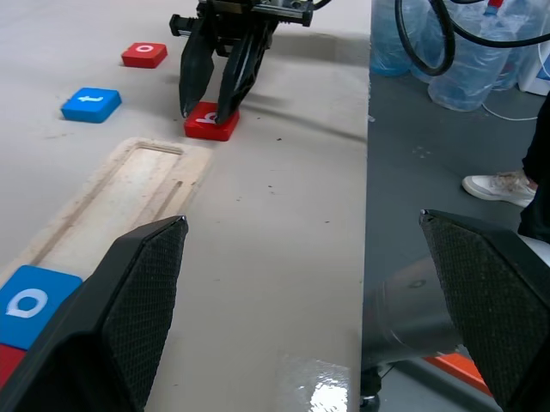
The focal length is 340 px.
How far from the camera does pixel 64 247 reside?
15.8 centimetres

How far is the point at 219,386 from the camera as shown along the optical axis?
0.12 metres

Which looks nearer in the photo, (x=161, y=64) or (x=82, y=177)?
(x=82, y=177)

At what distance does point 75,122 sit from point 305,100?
16.5 cm

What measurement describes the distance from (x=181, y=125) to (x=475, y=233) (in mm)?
199

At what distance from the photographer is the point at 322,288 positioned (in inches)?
5.84

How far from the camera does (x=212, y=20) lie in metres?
0.23

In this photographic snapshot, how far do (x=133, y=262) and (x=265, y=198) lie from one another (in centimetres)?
11.8

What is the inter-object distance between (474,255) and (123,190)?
0.17 metres

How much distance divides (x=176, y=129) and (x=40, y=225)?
0.10 metres

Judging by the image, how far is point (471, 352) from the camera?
0.08 m

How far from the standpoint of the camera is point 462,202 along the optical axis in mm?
1086

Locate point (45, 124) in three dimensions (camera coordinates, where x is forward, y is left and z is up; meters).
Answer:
(0.232, 0.160, 0.057)

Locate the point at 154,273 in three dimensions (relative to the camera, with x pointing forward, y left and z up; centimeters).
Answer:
(7.7, 2.8, -1.5)

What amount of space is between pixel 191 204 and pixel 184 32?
15.0 cm

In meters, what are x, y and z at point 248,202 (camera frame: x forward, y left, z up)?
(0.184, 0.015, 0.002)

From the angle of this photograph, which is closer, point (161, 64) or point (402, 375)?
point (161, 64)

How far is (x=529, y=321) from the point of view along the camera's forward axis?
61 mm

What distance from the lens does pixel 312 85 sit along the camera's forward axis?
27.3 cm

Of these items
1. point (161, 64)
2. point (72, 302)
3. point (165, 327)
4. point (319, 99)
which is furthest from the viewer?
point (161, 64)

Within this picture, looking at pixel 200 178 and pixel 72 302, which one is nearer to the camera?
pixel 72 302

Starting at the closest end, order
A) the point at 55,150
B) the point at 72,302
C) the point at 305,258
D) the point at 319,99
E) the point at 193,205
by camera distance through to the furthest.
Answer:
the point at 72,302 < the point at 305,258 < the point at 193,205 < the point at 55,150 < the point at 319,99

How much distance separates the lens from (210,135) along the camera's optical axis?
218 mm
